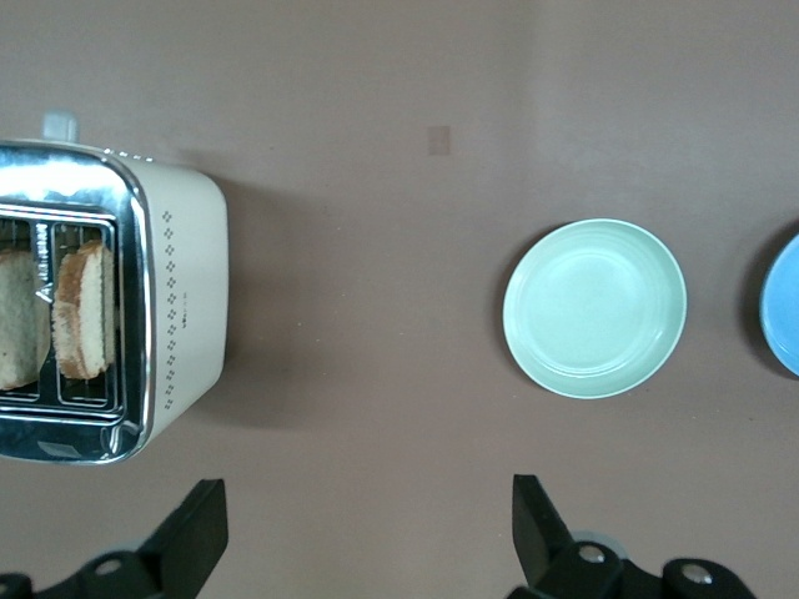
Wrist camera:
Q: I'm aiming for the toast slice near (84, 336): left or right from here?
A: Left.
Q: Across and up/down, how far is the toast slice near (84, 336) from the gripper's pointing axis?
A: Left 20.9 cm / up 2.6 cm.
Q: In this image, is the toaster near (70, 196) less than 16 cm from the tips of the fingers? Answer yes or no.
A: No.
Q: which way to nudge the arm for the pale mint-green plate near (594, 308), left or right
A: Right.
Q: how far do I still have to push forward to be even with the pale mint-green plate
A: ~37.8 cm.
